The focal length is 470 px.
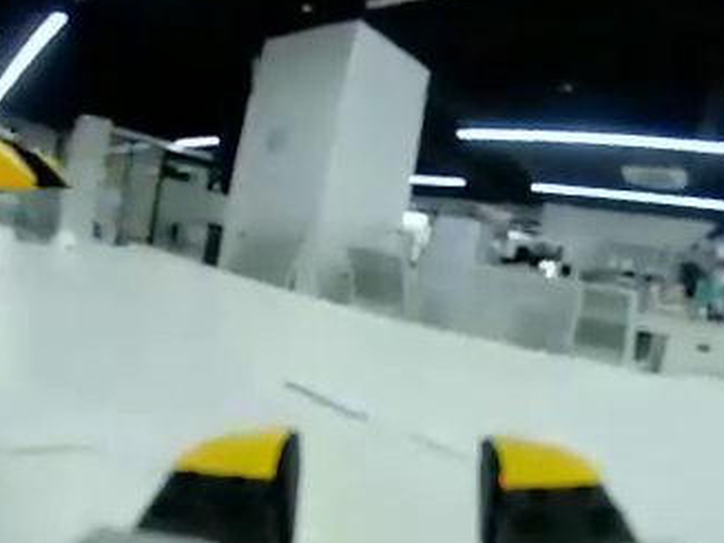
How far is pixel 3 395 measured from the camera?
296 mm

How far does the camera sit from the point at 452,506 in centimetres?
29.5

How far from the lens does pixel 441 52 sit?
353.2 centimetres

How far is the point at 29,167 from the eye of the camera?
0.798 feet

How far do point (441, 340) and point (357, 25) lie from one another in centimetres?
270.2

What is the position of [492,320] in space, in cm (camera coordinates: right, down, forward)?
(33.9, 13.2, 118.3)

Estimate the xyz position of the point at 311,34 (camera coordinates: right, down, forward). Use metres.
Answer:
(-0.392, -1.737, 3.107)

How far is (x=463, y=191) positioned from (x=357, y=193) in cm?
240.2

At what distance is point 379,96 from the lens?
3.169 m

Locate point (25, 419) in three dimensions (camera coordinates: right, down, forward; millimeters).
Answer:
(-256, 121, 275)

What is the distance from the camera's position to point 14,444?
0.239 metres

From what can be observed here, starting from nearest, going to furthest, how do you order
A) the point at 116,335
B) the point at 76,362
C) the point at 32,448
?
the point at 32,448 < the point at 76,362 < the point at 116,335

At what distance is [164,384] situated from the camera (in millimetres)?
434

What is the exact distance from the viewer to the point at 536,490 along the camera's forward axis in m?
0.081

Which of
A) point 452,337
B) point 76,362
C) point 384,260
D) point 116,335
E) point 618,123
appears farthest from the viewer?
point 618,123

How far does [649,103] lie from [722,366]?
2.900 meters

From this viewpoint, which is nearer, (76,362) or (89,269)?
(76,362)

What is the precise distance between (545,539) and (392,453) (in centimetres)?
33.1

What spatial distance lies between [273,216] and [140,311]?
2.341 meters

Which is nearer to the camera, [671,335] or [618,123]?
[671,335]

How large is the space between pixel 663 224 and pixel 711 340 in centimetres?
325.3

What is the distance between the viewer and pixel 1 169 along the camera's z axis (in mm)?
230

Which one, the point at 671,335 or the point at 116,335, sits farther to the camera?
the point at 671,335
